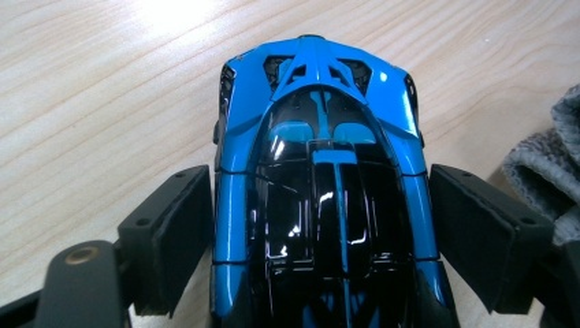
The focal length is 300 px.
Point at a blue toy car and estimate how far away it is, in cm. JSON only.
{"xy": [327, 263], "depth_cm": 6.6}
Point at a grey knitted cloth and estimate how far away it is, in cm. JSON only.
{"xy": [542, 160], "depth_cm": 8.6}
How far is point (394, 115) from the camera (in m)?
0.091
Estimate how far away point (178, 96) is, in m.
0.124
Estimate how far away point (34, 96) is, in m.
0.119
